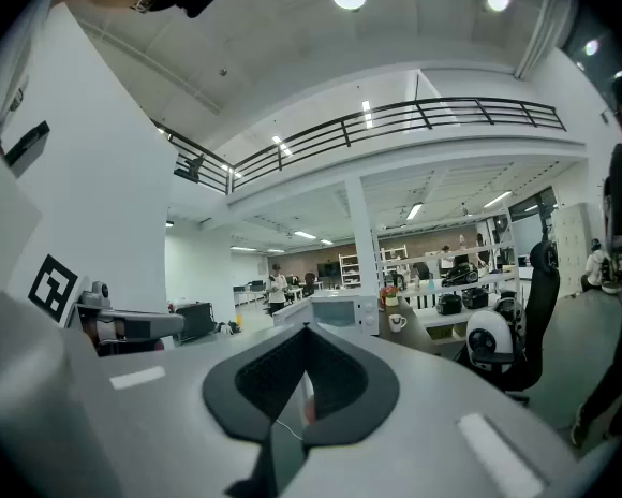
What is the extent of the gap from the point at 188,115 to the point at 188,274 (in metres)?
4.099

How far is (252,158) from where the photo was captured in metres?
2.940

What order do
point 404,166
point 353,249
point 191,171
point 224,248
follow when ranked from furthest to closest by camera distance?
1. point 353,249
2. point 224,248
3. point 191,171
4. point 404,166

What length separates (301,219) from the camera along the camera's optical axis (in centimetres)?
422.6

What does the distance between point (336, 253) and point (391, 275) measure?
4139mm

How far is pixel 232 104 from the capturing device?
9.781ft

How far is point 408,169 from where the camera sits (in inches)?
70.02

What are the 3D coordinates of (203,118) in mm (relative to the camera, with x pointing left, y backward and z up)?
(2832, -3094, 3439)

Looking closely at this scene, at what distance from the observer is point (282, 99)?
2617 mm

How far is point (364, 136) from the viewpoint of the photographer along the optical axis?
223.4 cm

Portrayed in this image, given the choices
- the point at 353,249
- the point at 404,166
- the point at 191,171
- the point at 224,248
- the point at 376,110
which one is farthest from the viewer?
the point at 353,249

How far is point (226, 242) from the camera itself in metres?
4.193

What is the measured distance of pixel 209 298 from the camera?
341.5 centimetres

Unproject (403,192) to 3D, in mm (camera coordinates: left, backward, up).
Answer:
(-1925, -3008, 1165)

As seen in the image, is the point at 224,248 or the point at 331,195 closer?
the point at 331,195

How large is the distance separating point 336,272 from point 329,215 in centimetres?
257.3

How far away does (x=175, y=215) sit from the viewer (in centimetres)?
280.2

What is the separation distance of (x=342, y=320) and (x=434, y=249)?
5614 millimetres

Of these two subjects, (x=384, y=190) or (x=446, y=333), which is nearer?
(x=446, y=333)

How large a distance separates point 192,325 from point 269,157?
346.1 centimetres

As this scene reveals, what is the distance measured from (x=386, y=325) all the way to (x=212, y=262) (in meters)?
4.035

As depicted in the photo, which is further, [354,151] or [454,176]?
[454,176]

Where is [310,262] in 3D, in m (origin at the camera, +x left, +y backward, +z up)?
(0.021, -6.334, -0.525)
